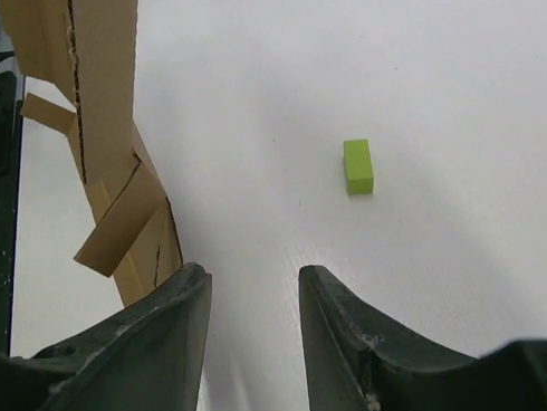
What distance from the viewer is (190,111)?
538 millimetres

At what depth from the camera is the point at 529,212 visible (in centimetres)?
40.4

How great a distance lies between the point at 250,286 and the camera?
0.398m

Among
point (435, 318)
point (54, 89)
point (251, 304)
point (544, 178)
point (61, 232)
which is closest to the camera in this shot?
point (435, 318)

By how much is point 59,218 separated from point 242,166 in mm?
209

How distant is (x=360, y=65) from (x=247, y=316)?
1.112 feet

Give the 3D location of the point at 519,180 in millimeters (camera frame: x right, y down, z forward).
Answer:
(235, -24, 424)

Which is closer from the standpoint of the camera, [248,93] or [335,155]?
[335,155]

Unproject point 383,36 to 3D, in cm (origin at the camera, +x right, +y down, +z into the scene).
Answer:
(14.0, -21.6, 56.8)

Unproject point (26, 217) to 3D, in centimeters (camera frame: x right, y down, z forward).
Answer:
(-27.7, 1.3, 48.0)

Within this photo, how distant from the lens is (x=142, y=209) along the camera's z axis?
0.576ft

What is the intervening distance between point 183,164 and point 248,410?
0.883 feet

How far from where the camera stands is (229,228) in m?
0.436

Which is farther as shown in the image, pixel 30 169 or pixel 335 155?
pixel 30 169

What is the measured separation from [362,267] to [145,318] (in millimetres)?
324

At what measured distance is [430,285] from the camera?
1.238 feet

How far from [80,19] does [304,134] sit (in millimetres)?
409

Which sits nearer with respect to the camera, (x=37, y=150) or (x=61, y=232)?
(x=61, y=232)

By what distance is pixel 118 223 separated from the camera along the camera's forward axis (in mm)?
168

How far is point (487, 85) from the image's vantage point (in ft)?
1.633

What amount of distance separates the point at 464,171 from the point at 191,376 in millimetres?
395

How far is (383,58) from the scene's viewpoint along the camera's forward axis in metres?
0.544

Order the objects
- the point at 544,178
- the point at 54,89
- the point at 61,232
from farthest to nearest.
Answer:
the point at 54,89 → the point at 61,232 → the point at 544,178
